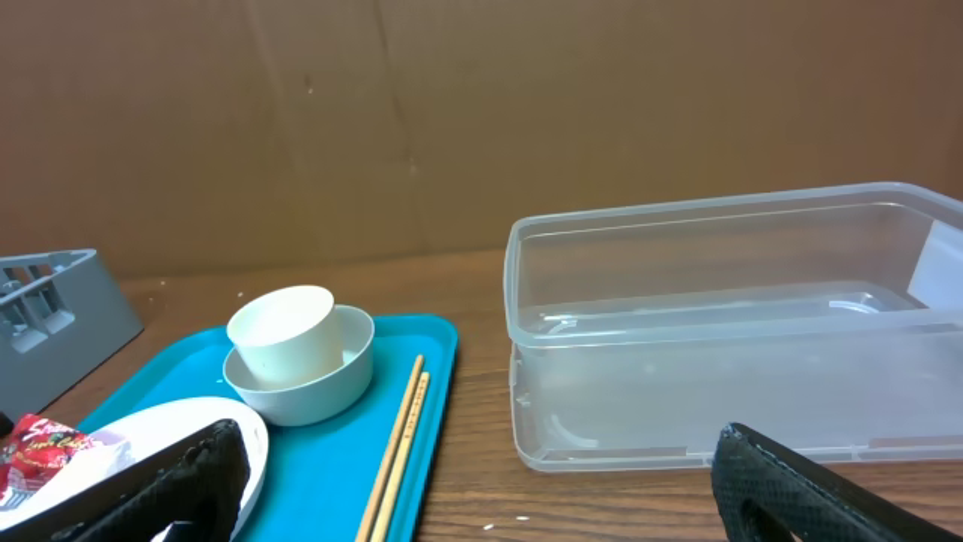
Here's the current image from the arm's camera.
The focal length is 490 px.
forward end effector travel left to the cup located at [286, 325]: 24.4cm
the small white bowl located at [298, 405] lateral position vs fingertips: 13.4cm to the left
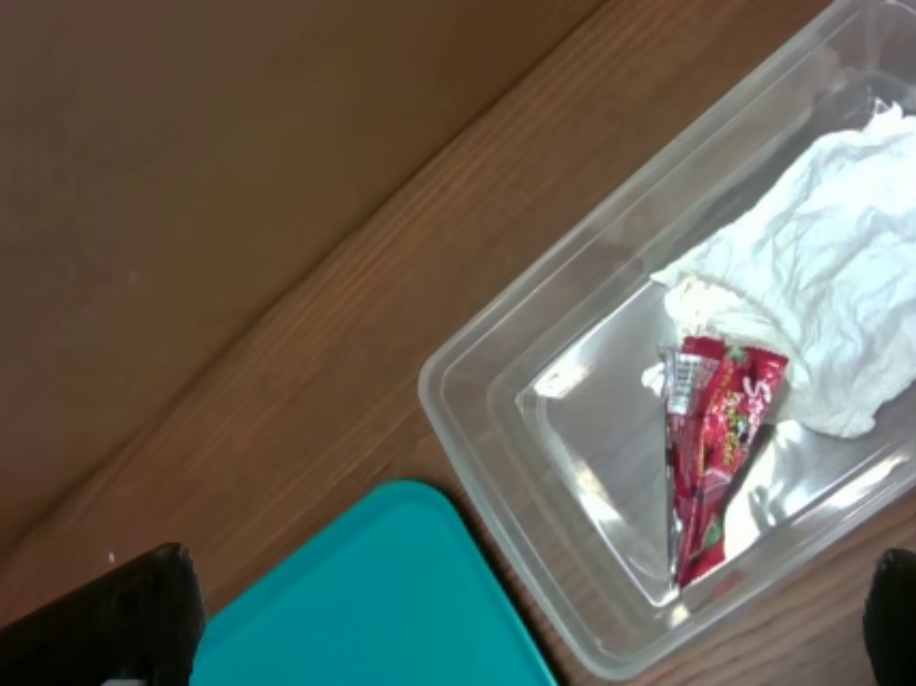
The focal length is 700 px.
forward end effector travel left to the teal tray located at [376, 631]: 27.3cm
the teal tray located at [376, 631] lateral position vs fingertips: 10.7cm to the left
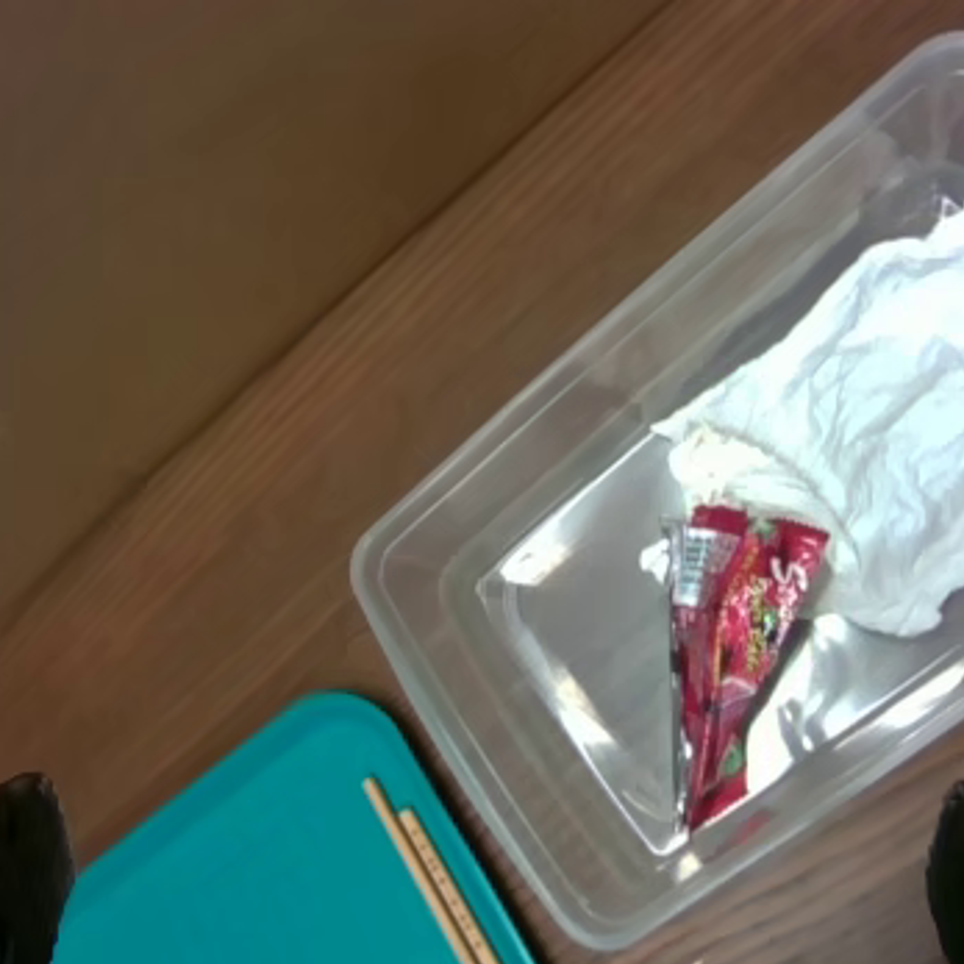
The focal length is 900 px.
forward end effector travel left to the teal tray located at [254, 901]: 27.6cm
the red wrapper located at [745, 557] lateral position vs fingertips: 10.0cm to the right
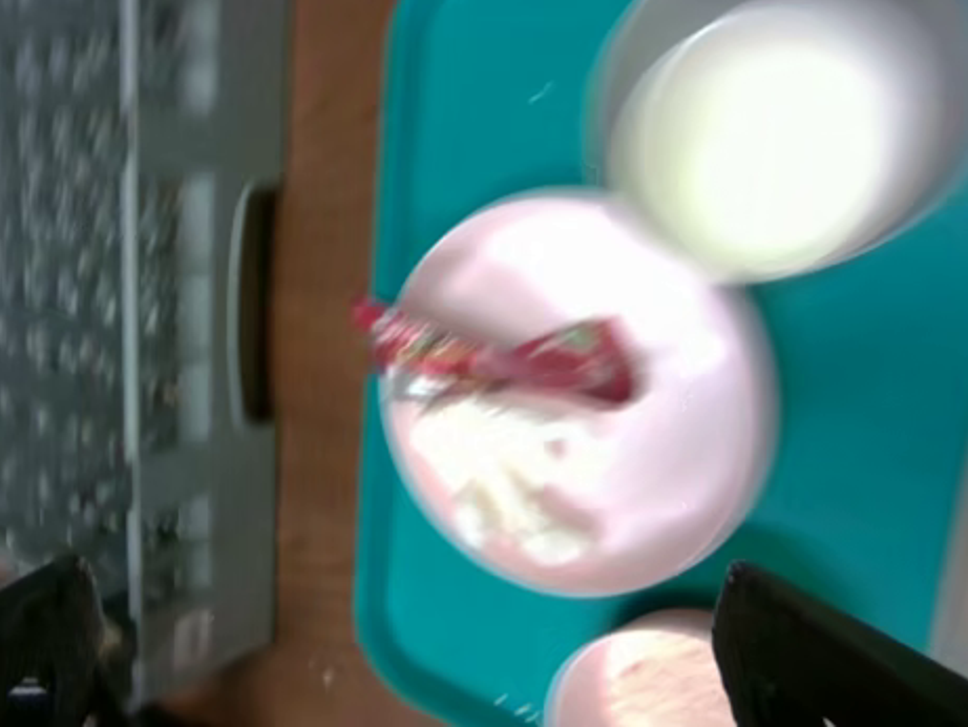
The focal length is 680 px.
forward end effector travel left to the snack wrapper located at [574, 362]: 21.8cm
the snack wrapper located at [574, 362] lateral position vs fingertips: 7.9cm to the right
